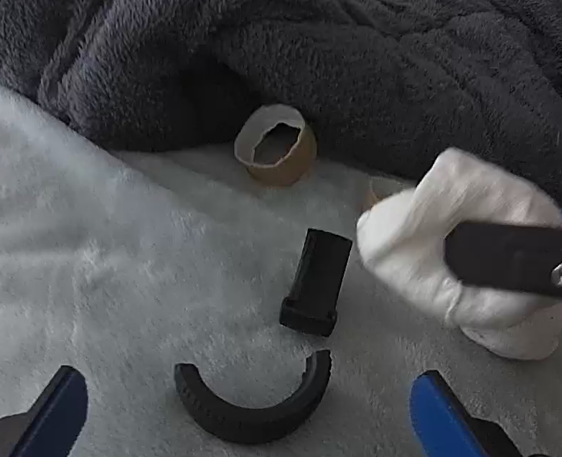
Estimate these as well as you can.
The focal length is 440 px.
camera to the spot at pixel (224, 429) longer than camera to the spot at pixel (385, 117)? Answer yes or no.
no
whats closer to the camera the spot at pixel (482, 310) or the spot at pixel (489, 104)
the spot at pixel (482, 310)
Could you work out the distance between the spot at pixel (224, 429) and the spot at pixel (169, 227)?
10.4 centimeters
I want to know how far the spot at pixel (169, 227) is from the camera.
19.9 centimeters
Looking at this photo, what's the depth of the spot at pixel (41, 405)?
8.5 centimeters
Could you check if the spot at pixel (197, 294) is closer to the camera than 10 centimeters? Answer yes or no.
no
